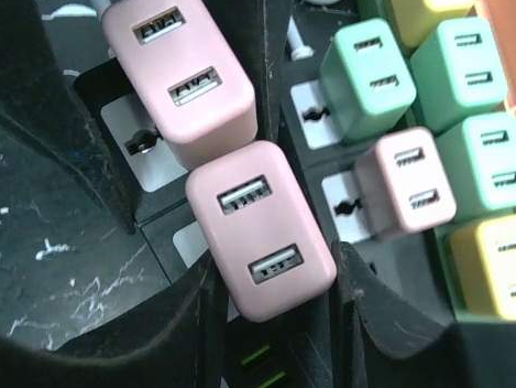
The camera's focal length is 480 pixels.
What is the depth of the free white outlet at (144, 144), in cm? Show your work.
Physical size ≈ 3.3 cm
Edges: (118, 99), (166, 183)
Apparent size = √((166 − 118)² + (183 − 99)²) = 97 px
Depth = focal length × physical size ÷ apparent size = 480 × 3.3 ÷ 97 = 16.3 cm
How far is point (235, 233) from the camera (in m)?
0.11
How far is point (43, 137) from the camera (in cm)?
11.1
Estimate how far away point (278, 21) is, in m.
0.14
